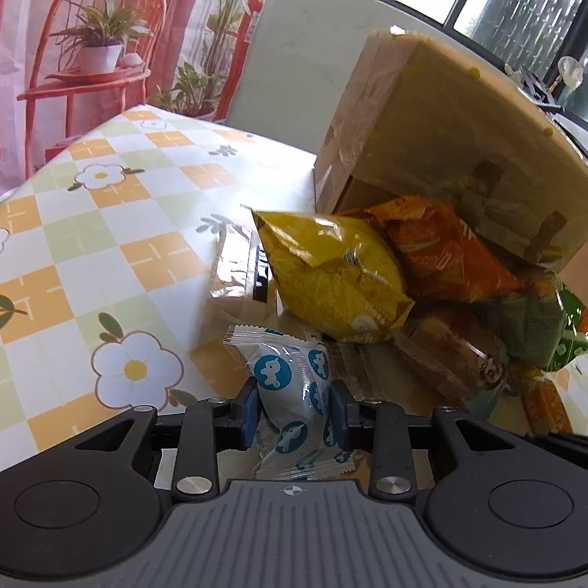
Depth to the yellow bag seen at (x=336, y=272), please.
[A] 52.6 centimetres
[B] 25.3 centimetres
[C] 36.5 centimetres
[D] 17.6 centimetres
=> D
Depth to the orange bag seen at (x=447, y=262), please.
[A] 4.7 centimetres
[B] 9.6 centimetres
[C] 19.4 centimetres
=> C
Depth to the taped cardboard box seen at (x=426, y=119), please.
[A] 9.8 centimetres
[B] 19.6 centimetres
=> B
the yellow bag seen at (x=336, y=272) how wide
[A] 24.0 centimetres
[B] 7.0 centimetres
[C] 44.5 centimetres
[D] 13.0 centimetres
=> B
